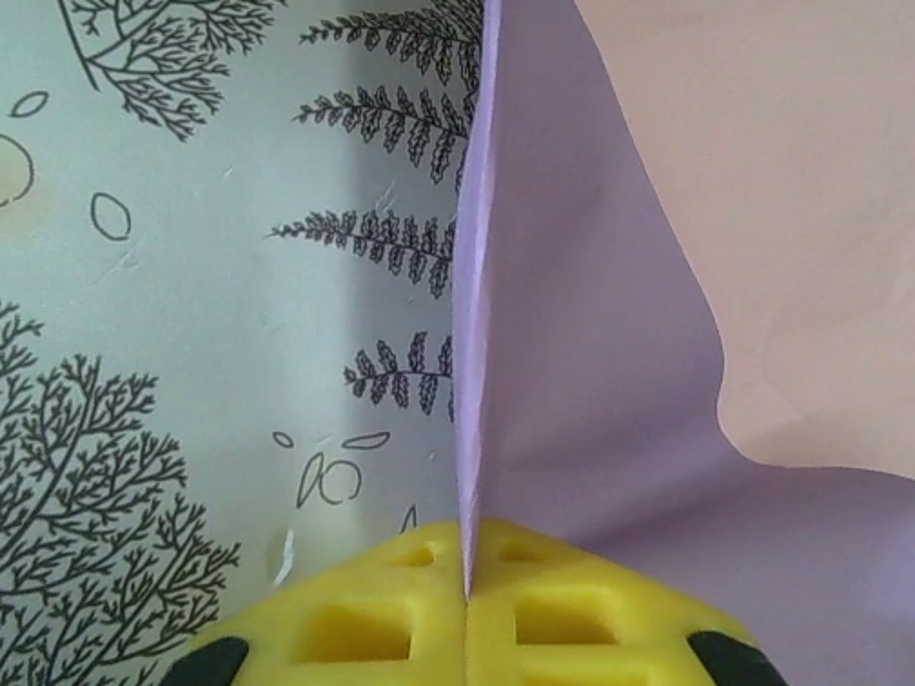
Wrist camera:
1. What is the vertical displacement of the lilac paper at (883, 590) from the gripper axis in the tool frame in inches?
down: 2.0 in
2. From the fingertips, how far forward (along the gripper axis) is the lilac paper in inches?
about 1.5 in
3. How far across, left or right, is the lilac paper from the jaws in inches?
right: 3.6 in
